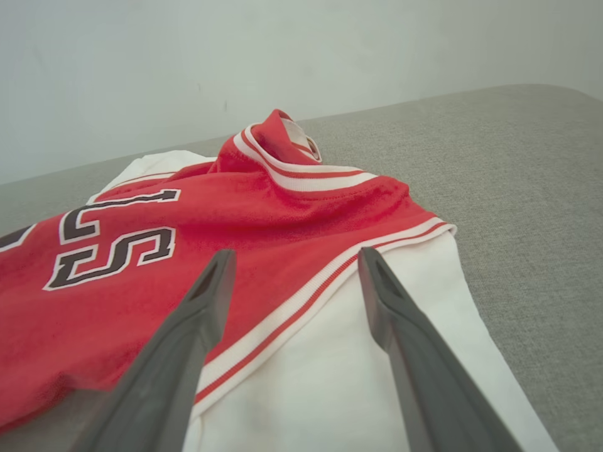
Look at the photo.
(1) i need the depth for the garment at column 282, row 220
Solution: 18.1 cm
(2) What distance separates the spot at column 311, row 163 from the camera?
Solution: 18.9 cm
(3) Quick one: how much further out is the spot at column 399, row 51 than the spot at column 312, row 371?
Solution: 36.4 cm
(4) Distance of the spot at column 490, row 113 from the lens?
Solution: 30.9 cm
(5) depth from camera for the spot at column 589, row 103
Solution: 31.1 cm
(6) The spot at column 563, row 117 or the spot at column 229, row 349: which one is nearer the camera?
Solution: the spot at column 229, row 349
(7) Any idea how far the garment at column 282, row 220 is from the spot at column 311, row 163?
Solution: 3.9 cm
